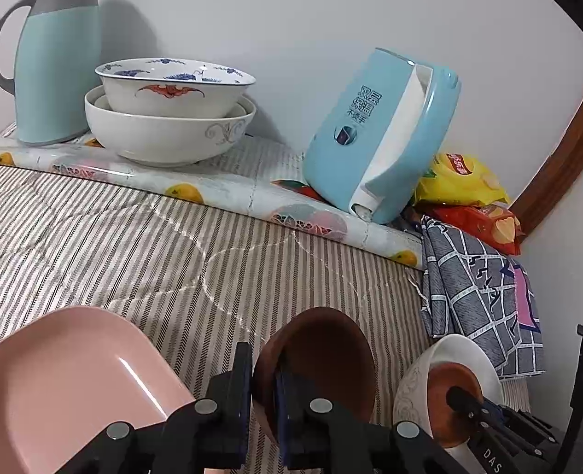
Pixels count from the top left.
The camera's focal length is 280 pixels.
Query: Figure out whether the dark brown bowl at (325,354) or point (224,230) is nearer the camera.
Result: dark brown bowl at (325,354)
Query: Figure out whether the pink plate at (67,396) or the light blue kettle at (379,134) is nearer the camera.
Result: pink plate
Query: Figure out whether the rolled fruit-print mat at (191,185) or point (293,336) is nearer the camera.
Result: point (293,336)
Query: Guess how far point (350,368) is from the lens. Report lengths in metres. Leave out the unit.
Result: 0.126
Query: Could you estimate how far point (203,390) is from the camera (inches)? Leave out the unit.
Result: 6.2
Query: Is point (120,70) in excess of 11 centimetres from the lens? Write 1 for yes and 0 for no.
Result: 1
